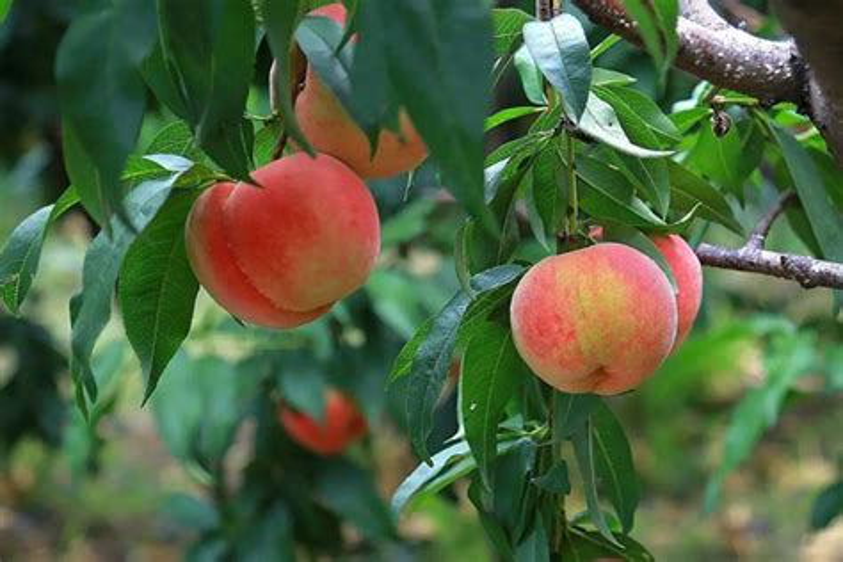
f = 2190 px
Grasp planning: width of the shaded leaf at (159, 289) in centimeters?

3 cm

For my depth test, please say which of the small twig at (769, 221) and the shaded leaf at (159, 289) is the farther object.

The small twig

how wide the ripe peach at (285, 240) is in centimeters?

7 cm

